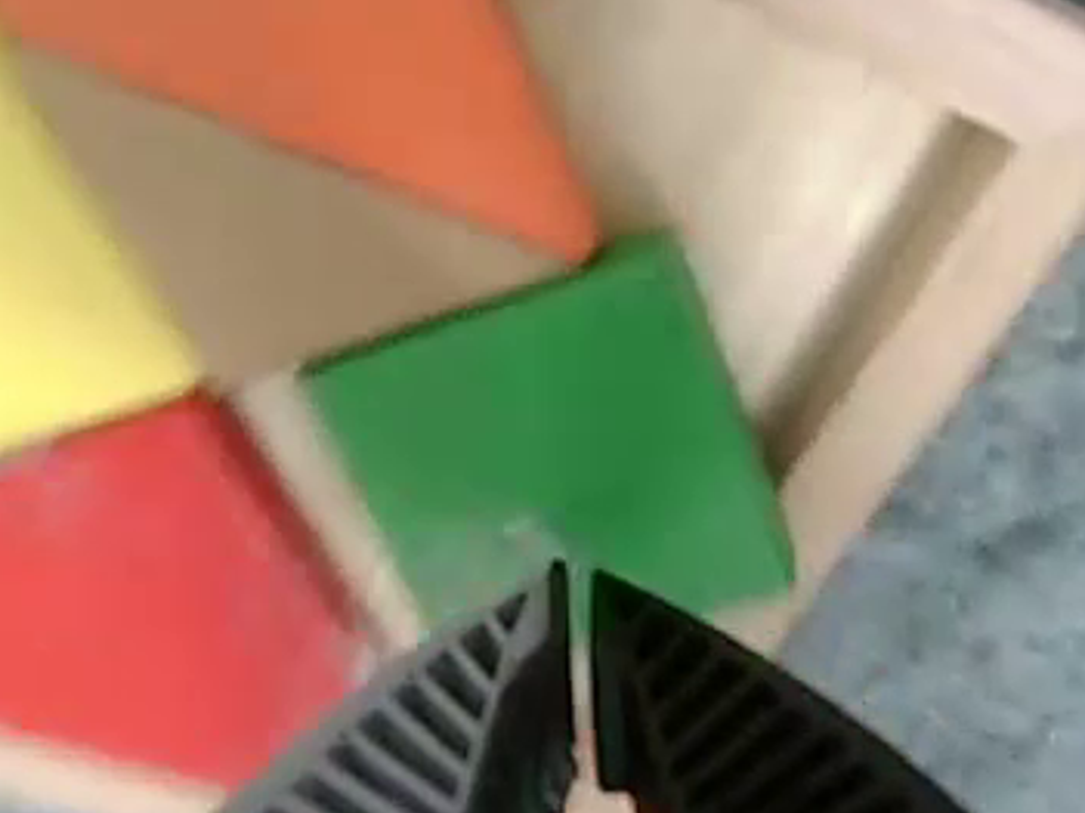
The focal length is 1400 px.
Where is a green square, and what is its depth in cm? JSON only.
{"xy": [536, 449], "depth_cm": 12.6}
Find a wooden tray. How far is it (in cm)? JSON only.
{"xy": [978, 75], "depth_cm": 10.4}
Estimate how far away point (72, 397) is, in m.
0.124
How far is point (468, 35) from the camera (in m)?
0.104
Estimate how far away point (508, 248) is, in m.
0.115
